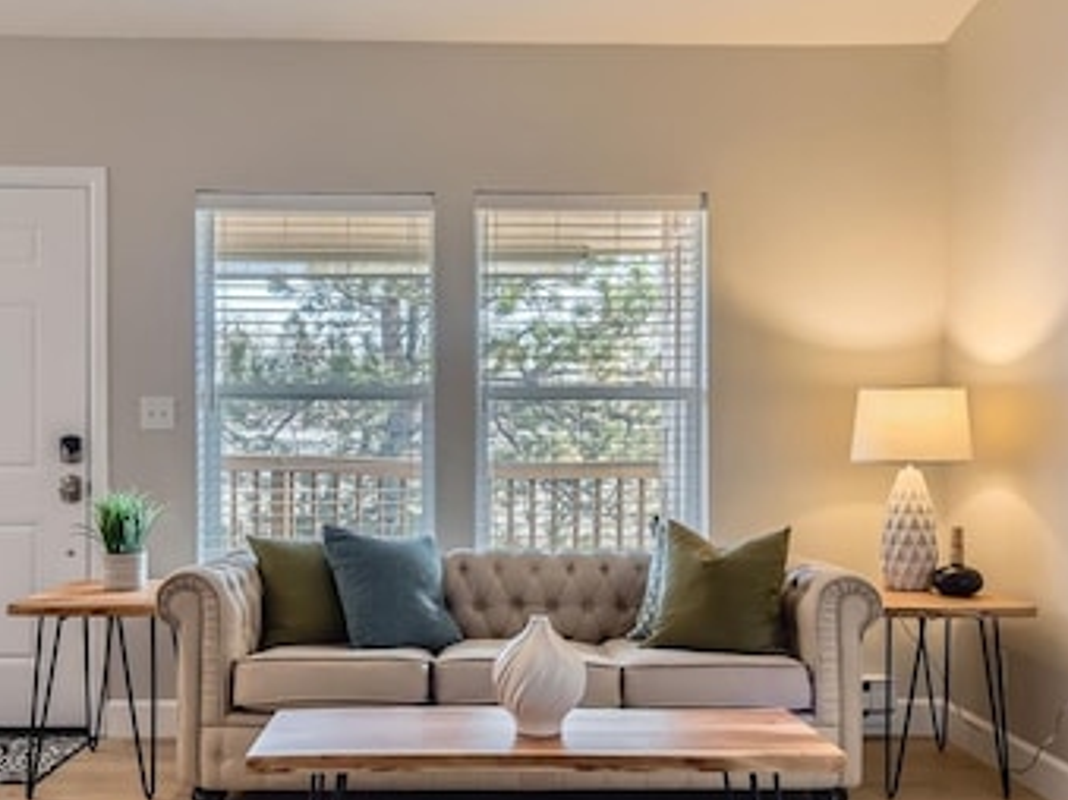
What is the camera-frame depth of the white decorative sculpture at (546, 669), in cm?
215.5
